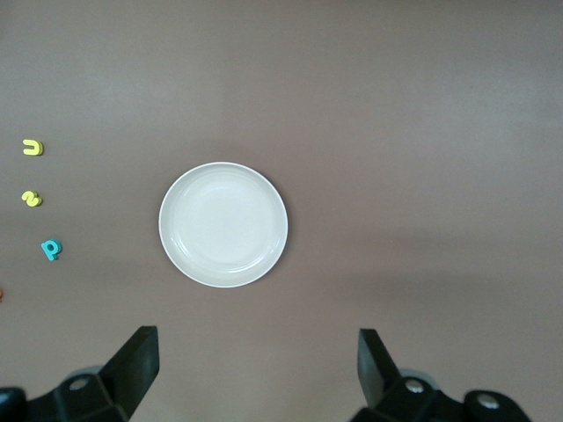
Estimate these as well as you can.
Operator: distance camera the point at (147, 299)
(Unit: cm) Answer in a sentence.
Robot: Along the camera's viewing axis, the point at (147, 299) is 57.0 cm out.
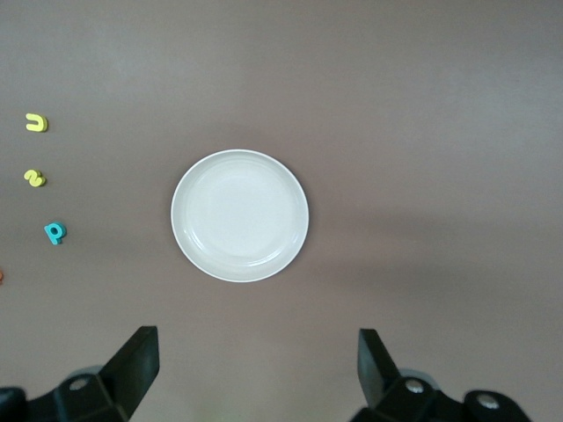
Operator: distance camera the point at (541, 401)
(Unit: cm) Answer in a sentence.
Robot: Along the camera's viewing axis, the point at (541, 401) is 58.7 cm out.
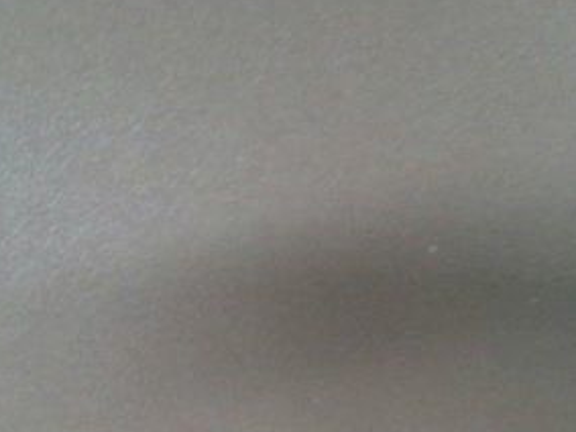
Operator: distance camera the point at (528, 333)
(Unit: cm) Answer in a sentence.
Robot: Along the camera's viewing axis, the point at (528, 333) is 15.8 cm out.
